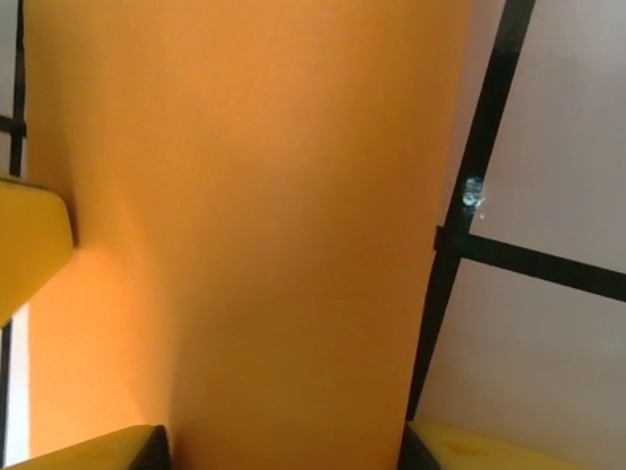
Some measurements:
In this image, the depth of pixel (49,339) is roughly 5 inches.
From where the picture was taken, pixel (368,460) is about 4 inches away.
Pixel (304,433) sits 4 inches from the camera.
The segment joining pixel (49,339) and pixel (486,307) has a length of 4 inches.
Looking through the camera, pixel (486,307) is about 3 inches away.
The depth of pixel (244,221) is 4 inches.
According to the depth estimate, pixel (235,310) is 4 inches from the camera.
